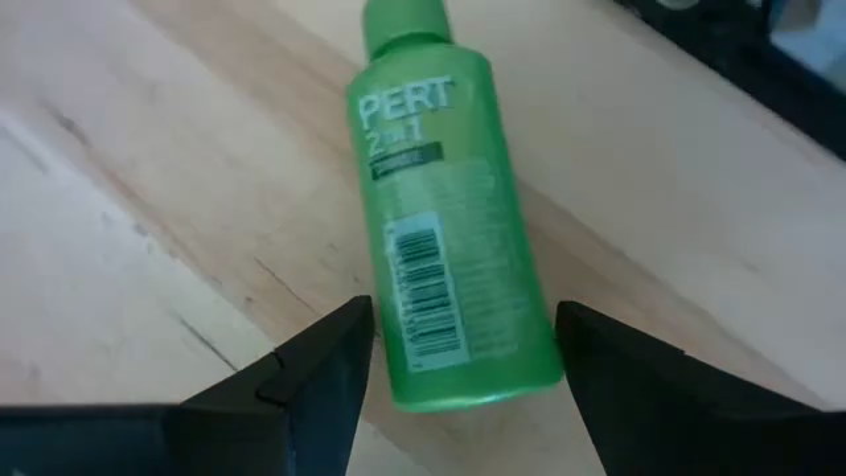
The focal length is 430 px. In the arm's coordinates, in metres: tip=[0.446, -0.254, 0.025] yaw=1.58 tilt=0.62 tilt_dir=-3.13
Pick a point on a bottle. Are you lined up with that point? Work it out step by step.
Bottle: at (471, 348)
Spot straight below the gripper: (466, 316)
Gap right in the image ≈ -0.001 m
Gap up in the image ≈ -0.008 m
Image right, in the arm's axes = (cos(yaw), sin(yaw)) = (cos(1.58), sin(1.58)) = (-0.009, 1.000)
Image up, in the arm's axes = (-sin(yaw), cos(yaw)) = (-1.000, -0.009)
Move = gap right × image right + gap up × image up = -0.001 × (-0.009, 1.000) + (-0.008) × (-1.000, -0.009) = (0.008, -0.001) m
New position = tip + move = (0.446, -0.254) + (0.008, -0.001) = (0.454, -0.255) m
Distance to move = √(0.008² + (-0.001)²) = 0.008 m
Lined up (within 0.02 m)? 0.008 < 0.02, so yes
